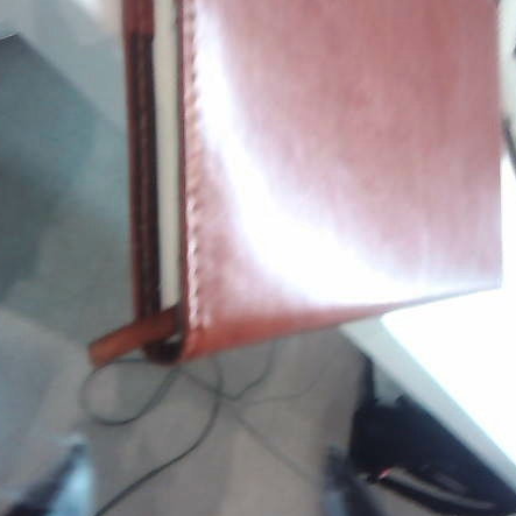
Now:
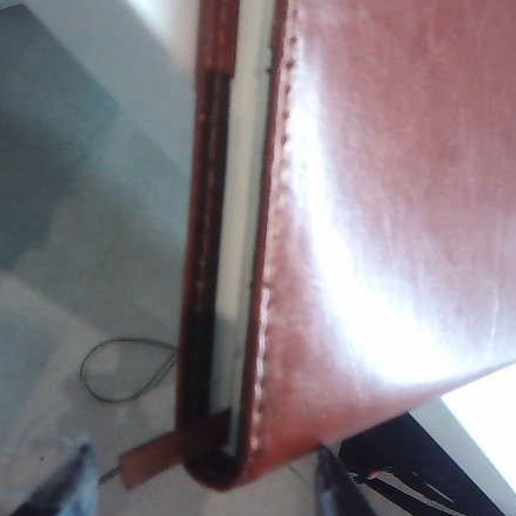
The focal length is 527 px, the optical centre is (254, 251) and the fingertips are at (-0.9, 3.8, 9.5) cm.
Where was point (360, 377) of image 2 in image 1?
[289, 285]
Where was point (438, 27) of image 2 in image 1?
out of view
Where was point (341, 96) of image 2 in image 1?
[241, 43]
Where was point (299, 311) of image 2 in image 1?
[222, 217]
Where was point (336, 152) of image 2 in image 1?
[241, 89]
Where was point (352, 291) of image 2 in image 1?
[270, 207]
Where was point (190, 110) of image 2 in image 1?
[121, 67]
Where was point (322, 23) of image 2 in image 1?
out of view
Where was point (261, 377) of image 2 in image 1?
[195, 267]
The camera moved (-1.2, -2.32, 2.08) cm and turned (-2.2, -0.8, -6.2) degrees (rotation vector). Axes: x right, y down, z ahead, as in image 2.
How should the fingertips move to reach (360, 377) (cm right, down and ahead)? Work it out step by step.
Match in image 1: (289, 285)
Lens distortion: small
Corrected for the turn = (289, 285) rotated by (2.2, 0.8, 6.2) degrees = (294, 269)
Shift in y = 269 - 377 = -108 px
Pixels from centre = 269 - 251 = 18 px
Depth = (focal length × move down - pixels from centre × move ahead) / shift = (527 × (-2.32) - 18 × 2.08) / (-108) = (-1222.64 - 37.44) / (-108) = -1260.08 / (-108) = 11.7 cm
Right of the camera = (x - centre x) × depth / focal length = (360 - 254) × 11.7 / 527 = 2.4 cm
Down from the camera = (y - centre y) × depth / focal length = (377 - 251) × 11.7 / 527 = 2.8 cm
Offset = (right, down, depth) - fingertips = (2.4, 2.8, 11.7) - (-0.9, 3.8, 9.5) = (3.3, -1.0, 2.2) cm
Between the fingers? no
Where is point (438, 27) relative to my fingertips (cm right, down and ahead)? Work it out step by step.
Match in image 1: out of view, so can't triangulate
Depth by eye ≈ 12.3 cm
Right of the camera = (x - centre x) × depth / focal length = (438 - 254) × 12.3 / 527 = 4.3 cm
Down from the camera = (y - centre y) × depth / focal length = (27 - 251) × 12.3 / 527 = -5.2 cm
Offset = (right, down, depth) - fingertips = (4.3, -5.2, 12.3) - (-0.9, 3.8, 9.5) = (5.2, -9.0, 2.8) cm
Between the fingers? no
